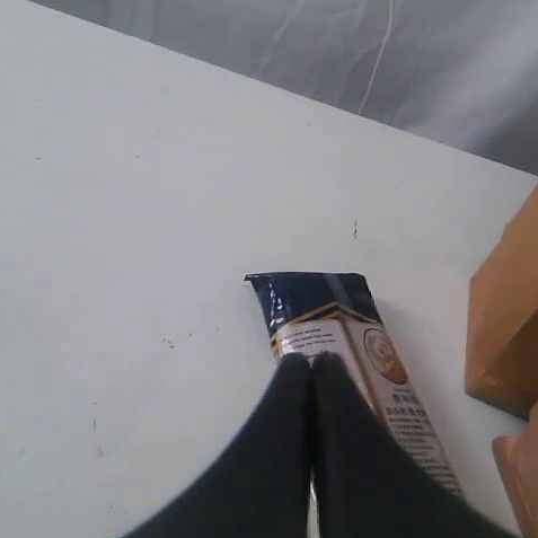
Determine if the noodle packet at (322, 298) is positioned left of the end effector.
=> no
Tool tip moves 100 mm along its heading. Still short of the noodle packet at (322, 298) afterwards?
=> yes
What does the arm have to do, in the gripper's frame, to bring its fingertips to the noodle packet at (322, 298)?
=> 11 mm right, 97 mm down, 246 mm forward
